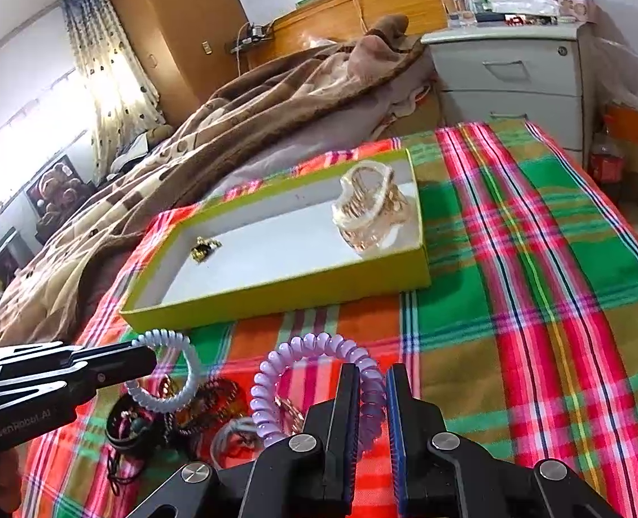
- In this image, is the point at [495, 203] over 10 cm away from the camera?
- yes
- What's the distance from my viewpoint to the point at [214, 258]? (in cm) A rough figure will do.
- roughly 35 cm
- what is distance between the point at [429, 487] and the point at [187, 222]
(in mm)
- roughly 393 mm
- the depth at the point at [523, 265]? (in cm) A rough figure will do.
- roughly 19 cm
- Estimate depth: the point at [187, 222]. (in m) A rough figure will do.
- roughly 0.40 m
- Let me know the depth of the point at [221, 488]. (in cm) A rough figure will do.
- roughly 7 cm
